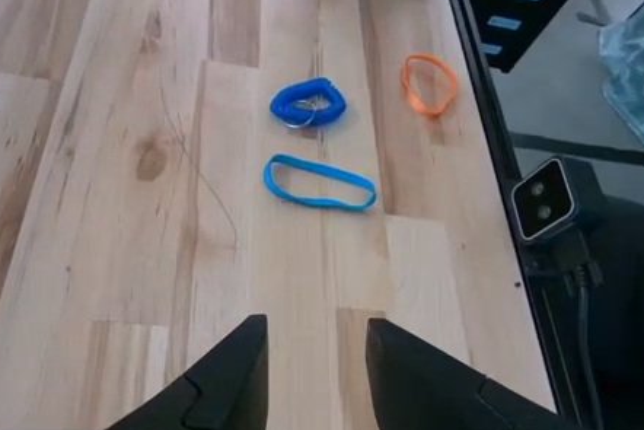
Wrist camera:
fingertips to the orange coil near (433, 112) (metres; use signs: + is right and up and forward) = [+0.11, +0.04, +0.29]
